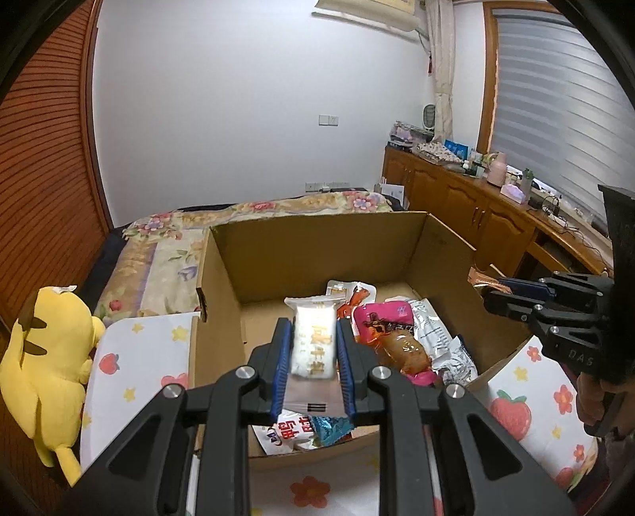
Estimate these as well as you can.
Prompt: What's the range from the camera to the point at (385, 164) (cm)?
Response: 211

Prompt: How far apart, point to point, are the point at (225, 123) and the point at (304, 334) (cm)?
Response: 192

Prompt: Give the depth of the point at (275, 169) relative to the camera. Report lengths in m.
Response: 1.90

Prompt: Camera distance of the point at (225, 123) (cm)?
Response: 153

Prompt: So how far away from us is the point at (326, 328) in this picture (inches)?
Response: 4

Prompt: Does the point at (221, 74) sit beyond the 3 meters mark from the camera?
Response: no

